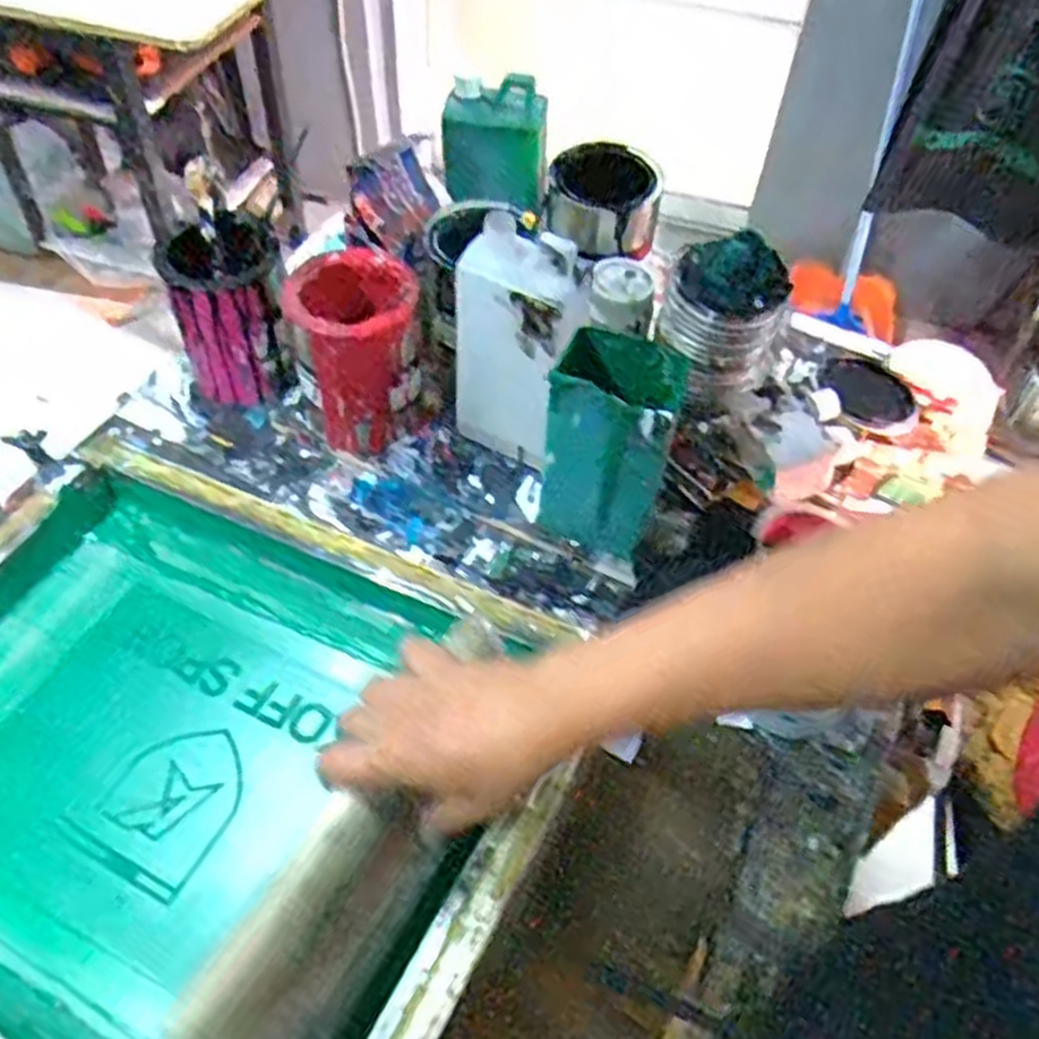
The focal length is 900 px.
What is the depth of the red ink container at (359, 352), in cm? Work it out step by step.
Edges: (316, 256), (381, 453)
True size ≈ 18.5 cm
Size in the image = √((381 − 316)² + (453 − 256)²) = 207 px
Distance = focal length × true size ÷ size in the image = 900 × 18.5 ÷ 207 = 80.4 cm
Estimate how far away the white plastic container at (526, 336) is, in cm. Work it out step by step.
Edges: (550, 233), (485, 447)
True size ≈ 18.5 cm
Size in the image = √((550 − 485)² + (447 − 233)²) = 224 px
Distance = focal length × true size ÷ size in the image = 900 × 18.5 ÷ 224 = 74.3 cm
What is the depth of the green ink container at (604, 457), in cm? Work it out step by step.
Edges: (630, 335), (575, 542)
True size ≈ 17.0 cm
Size in the image = √((630 − 575)² + (542 − 335)²) = 214 px
Distance = focal length × true size ÷ size in the image = 900 × 17.0 ÷ 214 = 71.5 cm
